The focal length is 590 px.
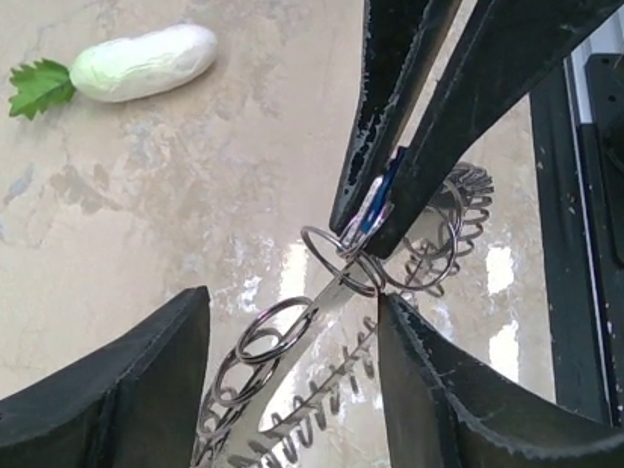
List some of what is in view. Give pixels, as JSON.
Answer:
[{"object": "grey coiled keyring", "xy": [284, 435]}, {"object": "key blade", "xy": [284, 360]}]

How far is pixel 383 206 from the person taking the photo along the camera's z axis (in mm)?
124

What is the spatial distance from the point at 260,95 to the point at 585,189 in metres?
0.291

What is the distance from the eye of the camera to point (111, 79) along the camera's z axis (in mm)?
499

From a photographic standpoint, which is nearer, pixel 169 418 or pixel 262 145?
pixel 169 418

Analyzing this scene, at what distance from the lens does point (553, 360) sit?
42.4 centimetres

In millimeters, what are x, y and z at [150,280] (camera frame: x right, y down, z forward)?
(-128, 36, 471)

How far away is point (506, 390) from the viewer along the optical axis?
86 millimetres

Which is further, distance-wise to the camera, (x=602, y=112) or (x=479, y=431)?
(x=602, y=112)

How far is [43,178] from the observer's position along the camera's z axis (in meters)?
0.515

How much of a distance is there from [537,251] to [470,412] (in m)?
0.410

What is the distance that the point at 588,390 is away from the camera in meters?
0.415

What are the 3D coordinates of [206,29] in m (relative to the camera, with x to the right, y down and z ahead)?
(-0.094, -0.183, 0.518)

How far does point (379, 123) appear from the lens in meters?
0.111

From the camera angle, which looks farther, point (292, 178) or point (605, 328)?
point (292, 178)

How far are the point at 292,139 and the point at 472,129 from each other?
0.415 metres

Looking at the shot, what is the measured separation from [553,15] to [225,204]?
42.1 cm

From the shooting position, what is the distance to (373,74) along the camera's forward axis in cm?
10.5
